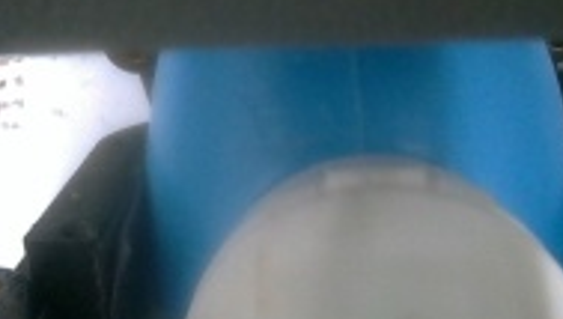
From this vantage point, how far off is the spot at pixel (552, 165)?
8.1 centimetres
From this vantage point, how far off is the spot at pixel (28, 183)?
33.5 centimetres
From this vantage point, how far off is the spot at pixel (49, 248)?
7.1 centimetres
From this vantage point, how far off is the spot at pixel (162, 275)?
8.4 centimetres
From this vantage point, how far off is the spot at pixel (335, 61)?
7.3 centimetres
